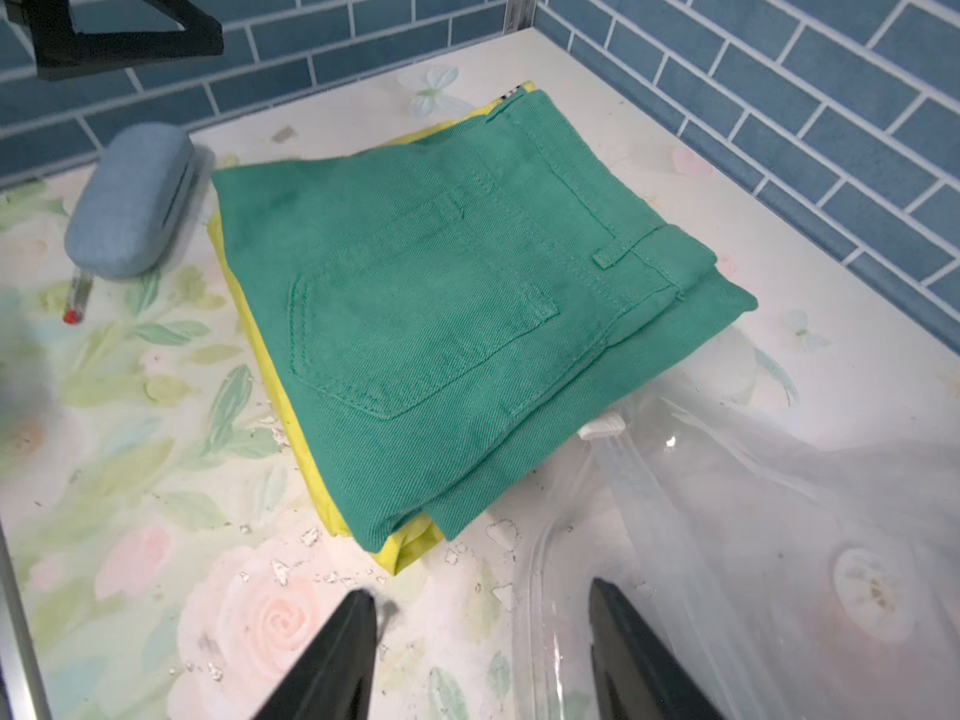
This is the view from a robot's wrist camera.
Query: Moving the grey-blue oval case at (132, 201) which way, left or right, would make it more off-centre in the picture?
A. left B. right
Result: A
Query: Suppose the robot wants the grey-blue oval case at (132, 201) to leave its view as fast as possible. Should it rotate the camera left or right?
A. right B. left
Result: A
